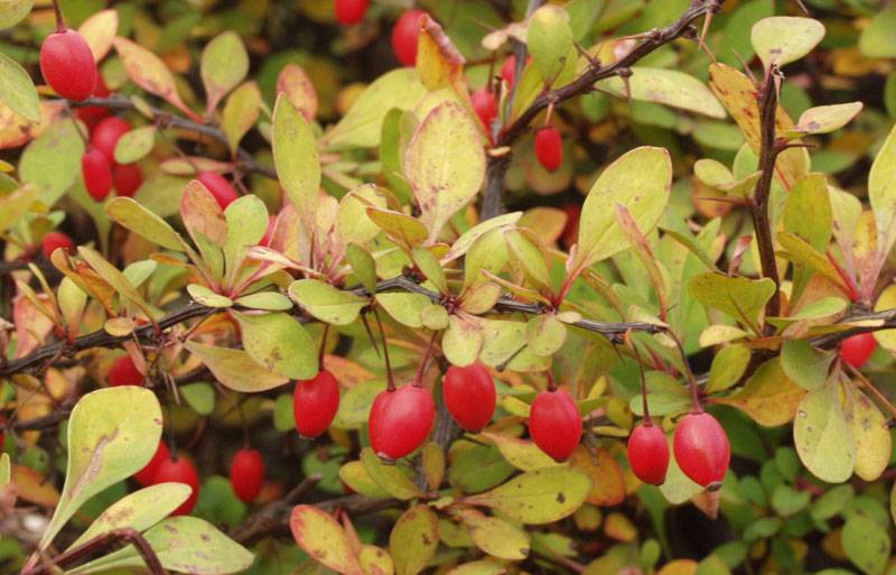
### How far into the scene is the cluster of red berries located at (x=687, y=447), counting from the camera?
23.7 centimeters

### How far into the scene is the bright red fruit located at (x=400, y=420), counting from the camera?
23.9 centimeters

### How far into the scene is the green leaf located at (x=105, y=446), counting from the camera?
23.4 centimeters

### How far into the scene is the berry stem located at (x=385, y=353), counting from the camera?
24.8 centimeters

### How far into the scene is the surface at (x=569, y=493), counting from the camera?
26.1 centimeters

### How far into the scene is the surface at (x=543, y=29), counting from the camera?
26.8 centimeters

